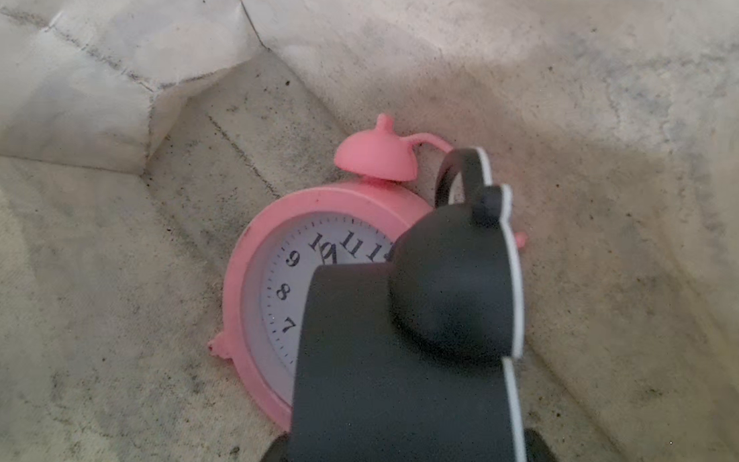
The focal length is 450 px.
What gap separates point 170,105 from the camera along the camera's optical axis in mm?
229

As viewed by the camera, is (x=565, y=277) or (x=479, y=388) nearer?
(x=479, y=388)

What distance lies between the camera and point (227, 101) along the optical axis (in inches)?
10.10

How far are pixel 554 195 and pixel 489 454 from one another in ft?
0.364

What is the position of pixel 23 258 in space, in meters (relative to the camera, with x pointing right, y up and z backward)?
(-0.122, -0.009, -0.172)

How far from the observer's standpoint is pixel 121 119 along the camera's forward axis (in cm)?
21.2

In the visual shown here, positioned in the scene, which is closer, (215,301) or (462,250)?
(462,250)

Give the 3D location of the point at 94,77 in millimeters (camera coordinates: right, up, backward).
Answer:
(-107, 57, -182)

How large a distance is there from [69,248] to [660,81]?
214 mm

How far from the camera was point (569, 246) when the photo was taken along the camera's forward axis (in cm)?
17.4

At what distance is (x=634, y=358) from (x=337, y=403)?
14.9cm

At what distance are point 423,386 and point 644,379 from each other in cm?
14.3

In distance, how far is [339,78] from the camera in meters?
0.213

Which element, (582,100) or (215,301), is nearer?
(582,100)

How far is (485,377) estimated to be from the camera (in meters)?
0.083

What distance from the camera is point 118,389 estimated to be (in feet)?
0.590

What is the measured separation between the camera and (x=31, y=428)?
150 millimetres

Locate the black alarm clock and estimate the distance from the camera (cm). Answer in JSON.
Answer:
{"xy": [401, 390], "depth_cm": 8.2}
